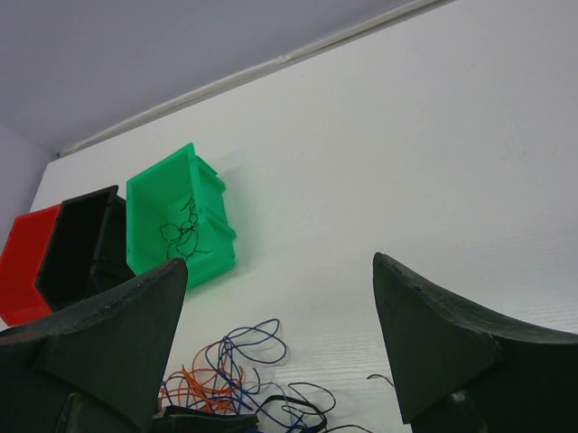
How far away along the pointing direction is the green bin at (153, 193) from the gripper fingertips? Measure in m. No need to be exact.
0.30 m
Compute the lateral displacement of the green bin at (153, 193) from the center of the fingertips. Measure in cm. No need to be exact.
20 cm left
